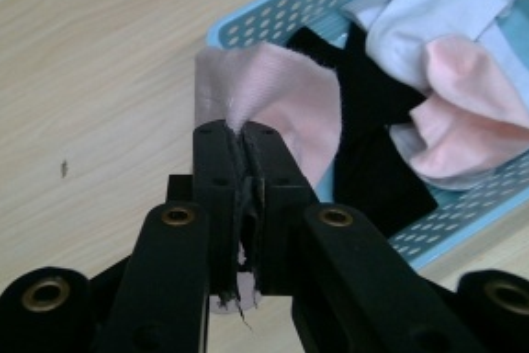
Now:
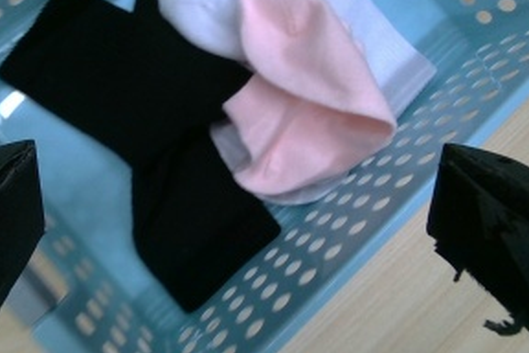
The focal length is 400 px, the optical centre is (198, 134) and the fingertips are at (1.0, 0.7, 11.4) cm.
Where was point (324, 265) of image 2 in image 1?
[462, 222]
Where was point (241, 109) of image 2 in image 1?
[421, 115]
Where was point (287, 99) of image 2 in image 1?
[454, 114]
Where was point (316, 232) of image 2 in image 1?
[461, 209]
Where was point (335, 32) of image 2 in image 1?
[495, 72]
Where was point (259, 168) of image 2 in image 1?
[427, 158]
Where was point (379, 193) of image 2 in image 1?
[517, 189]
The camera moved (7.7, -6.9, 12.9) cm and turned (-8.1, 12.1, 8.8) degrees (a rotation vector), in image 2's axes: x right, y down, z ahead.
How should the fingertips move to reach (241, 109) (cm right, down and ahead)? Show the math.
Match in image 1: (421, 115)
Lens distortion: small
Without the rotation = (421, 115) rotated by (8.1, -12.1, -8.8) degrees = (315, 36)
Shift in x = 315 − 241 = 74 px
Pixels from centre = 315 − 198 = 117 px
Depth = (focal length × move right − pixels from centre × move ahead) ÷ shift = (400 × 7.7 − 117 × 12.9) ÷ 74 = (3080 − 1509.3) ÷ 74 = 1570.7 ÷ 74 = 21.2 cm
Right of the camera = (x − centre x) × depth ÷ focal length = (241 − 198) × 21.2 ÷ 400 = 2.3 cm
Down from the camera = (y − centre y) × depth ÷ focal length = (109 − 134) × 21.2 ÷ 400 = -1.3 cm
From the fingertips = (right, down, depth) − fingertips = (2.3, -1.3, 21.2) − (1.0, 0.7, 11.4) = (1.3, -2.0, 9.8) cm
Between the fingers? no
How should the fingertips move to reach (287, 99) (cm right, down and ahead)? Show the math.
Match in image 1: (454, 114)
Lens distortion: small
Without the rotation = (454, 114) rotated by (8.1, -12.1, -8.8) degrees = (343, 31)
Shift in y = 31 − 99 = -68 px
Pixels from centre = 31 − 134 = -103 px
Depth = (focal length × move down − pixels from centre × move ahead) ÷ shift = (400 × (-6.9) − (-103) × 12.9) ÷ (-68) = (-2760 − (-1328.7)) ÷ (-68) = -1431.3 ÷ (-68) = 21.0 cm
Right of the camera = (x − centre x) × depth ÷ focal length = (287 − 198) × 21.0 ÷ 400 = 4.7 cm
Down from the camera = (y − centre y) × depth ÷ focal length = (99 − 134) × 21.0 ÷ 400 = -1.8 cm
From the fingertips = (right, down, depth) − fingertips = (4.7, -1.8, 21.0) − (1.0, 0.7, 11.4) = (3.7, -2.5, 9.6) cm
Between the fingers? no
